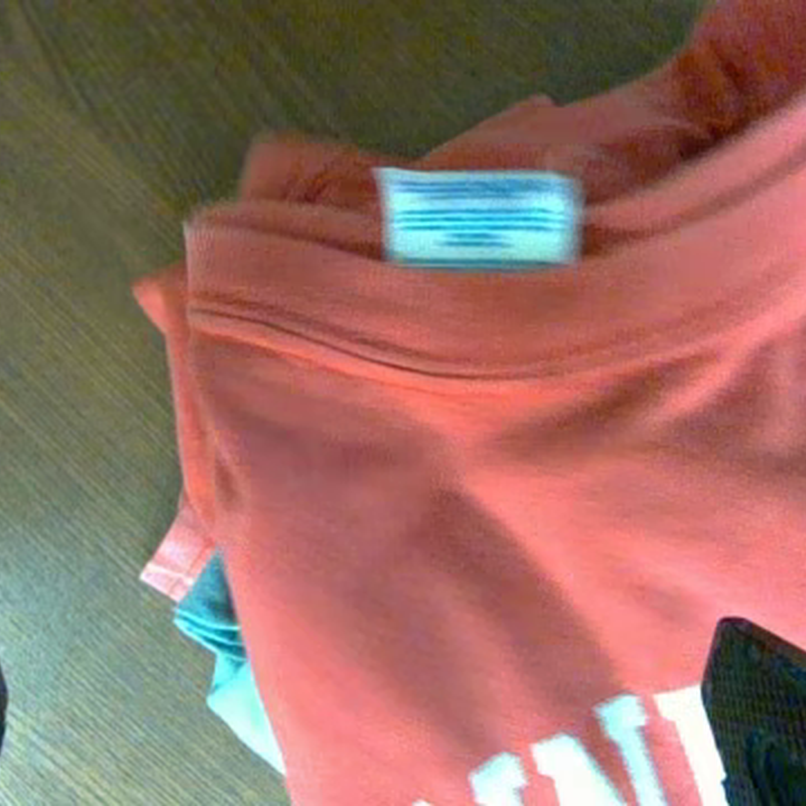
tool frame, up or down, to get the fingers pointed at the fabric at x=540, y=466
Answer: Go down.
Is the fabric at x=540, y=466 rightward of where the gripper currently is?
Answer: Yep.
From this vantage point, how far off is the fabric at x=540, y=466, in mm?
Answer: Its depth is about 184 millimetres.
